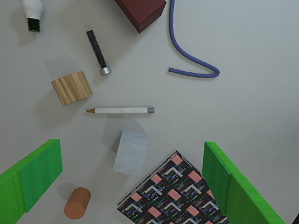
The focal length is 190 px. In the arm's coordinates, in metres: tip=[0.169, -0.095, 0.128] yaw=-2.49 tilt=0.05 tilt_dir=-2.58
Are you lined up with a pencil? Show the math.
Pencil: at (121, 110)
Spot straight below the gripper: (137, 98)
Gap right in the picture ≈ -0.027 m
Gap up in the picture ≈ -0.019 m
Picture right, in the arm's axes = (cos(yaw), sin(yaw)) = (cos(-2.49), sin(-2.49)) = (-0.795, -0.606)
Picture up, in the arm's axes = (-sin(yaw), cos(yaw)) = (0.606, -0.795)
Move = gap right × picture right + gap up × picture up = -0.027 × (-0.795, -0.606) + (-0.019) × (0.606, -0.795) = (0.010, 0.031) m
Target = tip + move = (0.169, -0.095) + (0.010, 0.031) = (0.179, -0.064) m
Distance to move = √(0.010² + 0.031²) = 0.033 m
Lined up (within 0.02 m)? 0.033 ≥ 0.02, so no
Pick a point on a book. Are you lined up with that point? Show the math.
Book: at (173, 196)
Spot straight below the gripper: (137, 98)
Gap right in the picture ≈ 0.069 m
Gap up in the picture ≈ -0.191 m
Picture right, in the arm's axes = (cos(yaw), sin(yaw)) = (cos(-2.49), sin(-2.49)) = (-0.795, -0.606)
Picture up, in the arm's axes = (-sin(yaw), cos(yaw)) = (0.606, -0.795)
Move = gap right × picture right + gap up × picture up = 0.069 × (-0.795, -0.606) + (-0.191) × (0.606, -0.795) = (-0.171, 0.110) m
Target = tip + move = (0.169, -0.095) + (-0.171, 0.110) = (-0.002, 0.015) m
Distance to move = √((-0.171)² + 0.110²) = 0.203 m
Lined up (within 0.02 m)? 0.203 ≥ 0.02, so no
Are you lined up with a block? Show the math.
Block: at (131, 153)
Spot straight below the gripper: (137, 98)
Gap right in the picture ≈ -0.010 m
Gap up in the picture ≈ -0.076 m
Picture right, in the arm's axes = (cos(yaw), sin(yaw)) = (cos(-2.49), sin(-2.49)) = (-0.795, -0.606)
Picture up, in the arm's axes = (-sin(yaw), cos(yaw)) = (0.606, -0.795)
Move = gap right × picture right + gap up × picture up = -0.010 × (-0.795, -0.606) + (-0.076) × (0.606, -0.795) = (-0.038, 0.066) m
Target = tip + move = (0.169, -0.095) + (-0.038, 0.066) = (0.131, -0.029) m
Distance to move = √((-0.038)² + 0.066²) = 0.076 m
Lined up (within 0.02 m)? 0.076 ≥ 0.02, so no
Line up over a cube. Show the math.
Cube: at (72, 88)
Spot straight below the gripper: (137, 98)
Gap right in the picture ≈ -0.098 m
Gap up in the picture ≈ 0.022 m
Picture right, in the arm's axes = (cos(yaw), sin(yaw)) = (cos(-2.49), sin(-2.49)) = (-0.795, -0.606)
Picture up, in the arm's axes = (-sin(yaw), cos(yaw)) = (0.606, -0.795)
Move = gap right × picture right + gap up × picture up = -0.098 × (-0.795, -0.606) + 0.022 × (0.606, -0.795) = (0.091, 0.042) m
Target = tip + move = (0.169, -0.095) + (0.091, 0.042) = (0.260, -0.053) m
Distance to move = √(0.091² + 0.042²) = 0.100 m
Lined up to begin with (within 0.02 m)? 0.100 ≥ 0.02, so no
